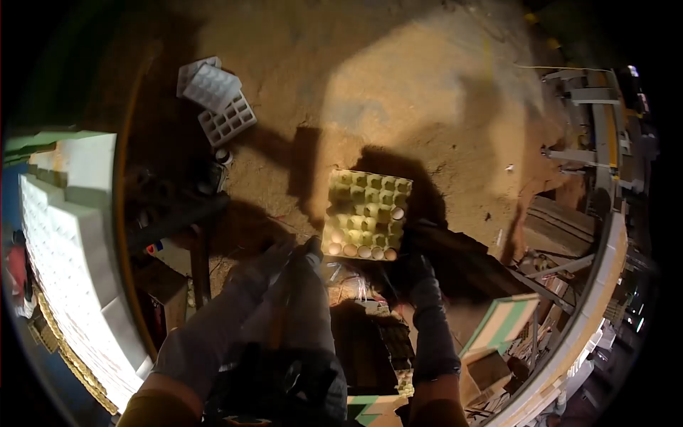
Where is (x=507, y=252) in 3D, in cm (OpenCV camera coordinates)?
(121.0, 29.1, 113.0)

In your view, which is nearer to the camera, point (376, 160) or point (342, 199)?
point (342, 199)

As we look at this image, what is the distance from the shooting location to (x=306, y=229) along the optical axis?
1048mm

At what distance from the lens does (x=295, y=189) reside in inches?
39.99

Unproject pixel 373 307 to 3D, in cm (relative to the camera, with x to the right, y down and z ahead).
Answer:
(23.2, 54.4, 111.9)

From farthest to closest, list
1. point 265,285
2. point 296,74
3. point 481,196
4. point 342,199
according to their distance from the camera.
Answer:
point 481,196, point 296,74, point 342,199, point 265,285

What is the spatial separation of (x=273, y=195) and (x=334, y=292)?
589 mm

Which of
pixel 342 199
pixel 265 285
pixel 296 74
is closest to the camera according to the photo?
pixel 265 285

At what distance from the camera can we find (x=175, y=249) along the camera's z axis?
1033mm

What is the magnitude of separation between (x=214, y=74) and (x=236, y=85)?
13.3 cm

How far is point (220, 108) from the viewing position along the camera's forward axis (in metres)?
0.82

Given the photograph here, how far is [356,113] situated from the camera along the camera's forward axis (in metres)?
0.96

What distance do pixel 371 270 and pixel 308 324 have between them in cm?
53.2

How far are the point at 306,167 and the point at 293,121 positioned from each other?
0.23m

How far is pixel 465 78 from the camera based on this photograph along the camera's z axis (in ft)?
2.99

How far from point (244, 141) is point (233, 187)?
235 millimetres

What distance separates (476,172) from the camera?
1013 mm

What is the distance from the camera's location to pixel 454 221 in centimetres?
103.7

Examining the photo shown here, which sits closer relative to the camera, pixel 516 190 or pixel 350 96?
pixel 350 96

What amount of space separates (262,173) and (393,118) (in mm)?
683

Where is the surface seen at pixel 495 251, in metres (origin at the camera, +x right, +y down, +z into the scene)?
(1.075, 0.274, 1.119)

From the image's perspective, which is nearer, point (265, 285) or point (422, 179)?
point (265, 285)

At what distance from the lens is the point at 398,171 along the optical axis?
3.317ft
